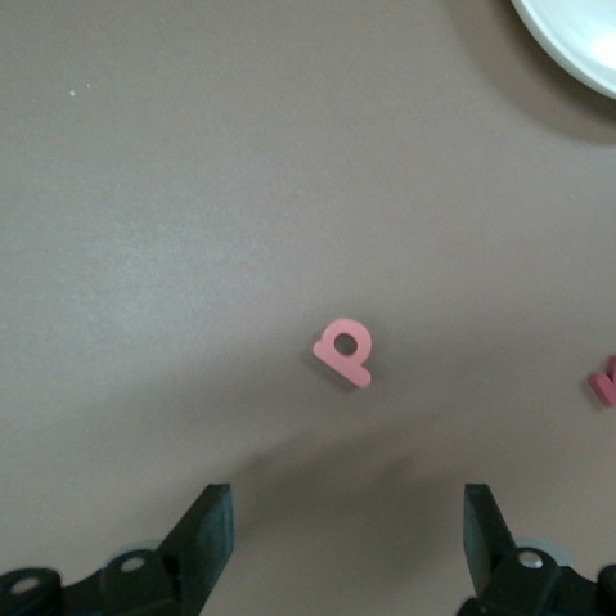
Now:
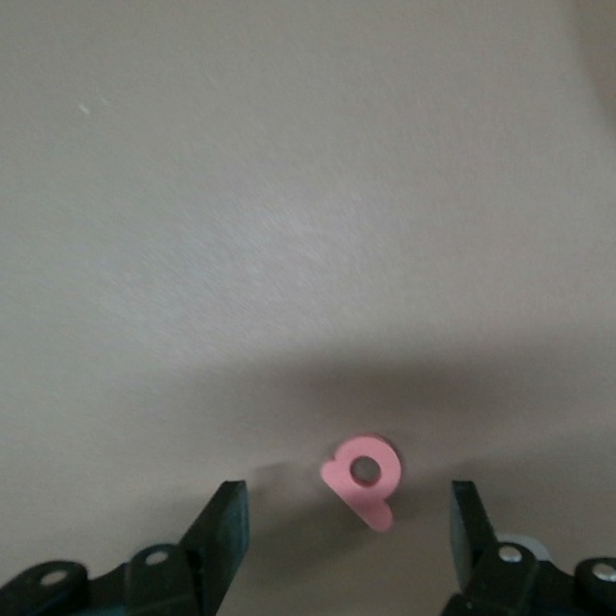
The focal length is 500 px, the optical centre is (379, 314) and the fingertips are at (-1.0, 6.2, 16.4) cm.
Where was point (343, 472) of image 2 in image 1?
[329, 346]
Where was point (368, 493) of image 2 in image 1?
[349, 360]
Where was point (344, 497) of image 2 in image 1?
[332, 364]
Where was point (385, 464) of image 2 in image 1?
[359, 338]
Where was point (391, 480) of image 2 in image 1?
[365, 349]
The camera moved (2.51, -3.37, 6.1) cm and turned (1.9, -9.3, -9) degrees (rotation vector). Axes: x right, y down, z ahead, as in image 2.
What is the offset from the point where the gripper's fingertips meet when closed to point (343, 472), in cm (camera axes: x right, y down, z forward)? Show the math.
Same point in image 1: (329, 346)
Lens distortion: small
Corrected for the turn = (329, 346) rotated by (-1.9, 9.3, 9) degrees = (404, 361)
Parallax in y = 361 − 472 = -111 px
Pixels from centre = 361 − 314 = 47 px
Depth = (focal length × move down − pixels from centre × move ahead) / parallax = (500 × (-3.37) − 47 × 6.1) / (-111) = (-1685 − 286.7) / (-111) = -1971.7 / (-111) = 17.8 cm
Right of the camera = (x − centre x) × depth / focal length = (343 − 379) × 17.8 / 500 = -1.3 cm
Down from the camera = (y − centre y) × depth / focal length = (472 − 314) × 17.8 / 500 = 5.6 cm
From the fingertips = (right, down, depth) − fingertips = (-1.3, 5.6, 17.8) − (-1.0, 6.2, 16.4) = (-0.3, -0.6, 1.4) cm
Between the fingers? maybe
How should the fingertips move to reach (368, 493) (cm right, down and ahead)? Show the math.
Same point in image 1: (349, 360)
Lens distortion: small
Corrected for the turn = (349, 360) rotated by (-1.9, 9.3, 9) degrees = (422, 378)
Parallax in y = 378 − 493 = -115 px
Pixels from centre = 378 − 314 = 64 px
Depth = (focal length × move down − pixels from centre × move ahead) / parallax = (500 × (-3.37) − 64 × 6.1) / (-115) = (-1685 − 390.4) / (-115) = -2075.4 / (-115) = 18.0 cm
Right of the camera = (x − centre x) × depth / focal length = (368 − 379) × 18.0 / 500 = -0.4 cm
Down from the camera = (y − centre y) × depth / focal length = (493 − 314) × 18.0 / 500 = 6.4 cm
From the fingertips = (right, down, depth) − fingertips = (-0.4, 6.4, 18.0) − (-1.0, 6.2, 16.4) = (0.6, 0.2, 1.6) cm
Between the fingers? no
